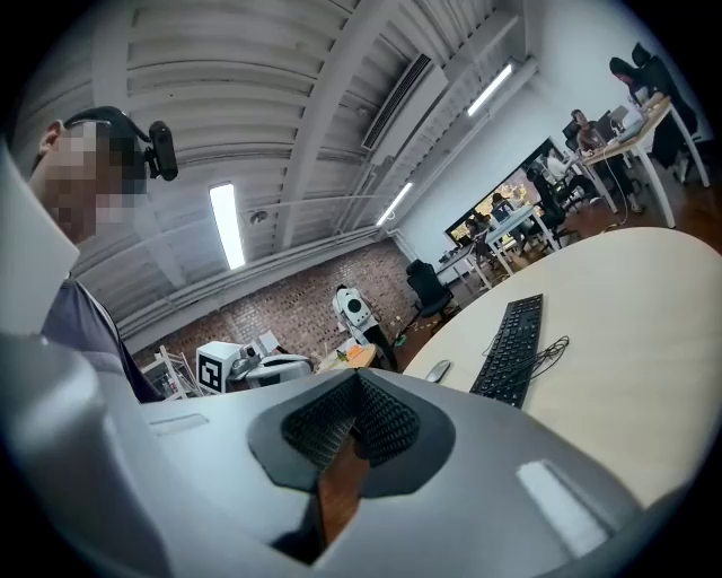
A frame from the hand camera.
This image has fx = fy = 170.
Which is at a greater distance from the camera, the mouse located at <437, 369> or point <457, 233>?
point <457, 233>

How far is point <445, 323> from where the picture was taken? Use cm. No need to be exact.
261 centimetres.

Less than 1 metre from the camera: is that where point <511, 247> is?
No

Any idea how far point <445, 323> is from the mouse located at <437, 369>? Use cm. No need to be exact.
About 242 centimetres apart.

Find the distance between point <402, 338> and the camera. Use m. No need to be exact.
I'd say 3.39 metres.

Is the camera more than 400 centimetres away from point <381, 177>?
No

